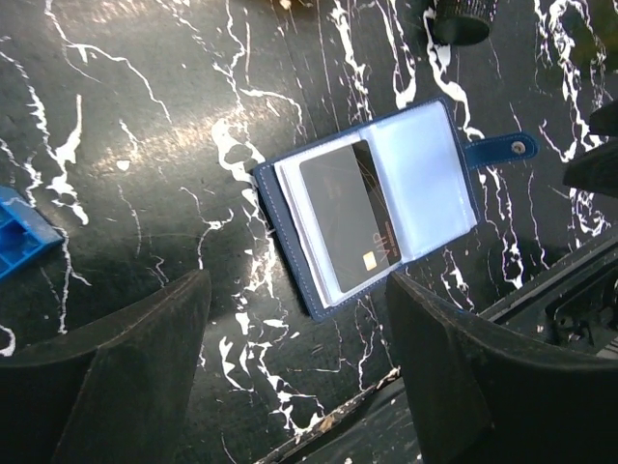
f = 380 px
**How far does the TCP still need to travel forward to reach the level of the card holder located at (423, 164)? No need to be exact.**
12 cm

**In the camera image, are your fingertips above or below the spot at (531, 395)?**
above

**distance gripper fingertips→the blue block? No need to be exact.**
12 cm

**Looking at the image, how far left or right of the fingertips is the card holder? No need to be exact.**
8 cm right

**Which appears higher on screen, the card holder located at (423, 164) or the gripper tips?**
the card holder located at (423, 164)

